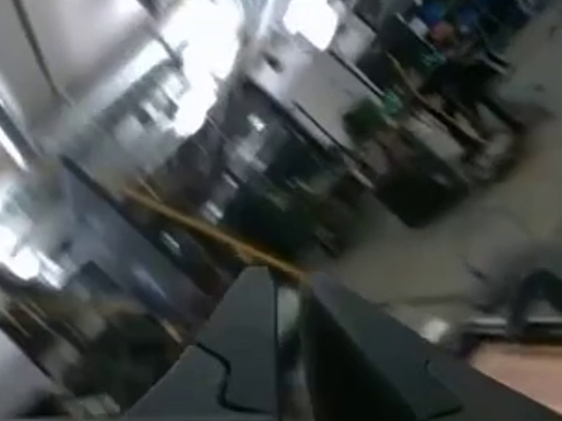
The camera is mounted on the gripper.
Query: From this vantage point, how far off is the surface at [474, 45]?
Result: It's 4.58 metres away.
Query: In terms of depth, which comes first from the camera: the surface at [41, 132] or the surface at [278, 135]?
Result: I'd say the surface at [41, 132].
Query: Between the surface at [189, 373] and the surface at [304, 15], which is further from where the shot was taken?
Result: The surface at [304, 15] is further away.
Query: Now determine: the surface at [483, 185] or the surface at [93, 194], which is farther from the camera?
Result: It's the surface at [483, 185].
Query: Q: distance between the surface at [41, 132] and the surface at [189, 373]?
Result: It's about 3.91 metres.
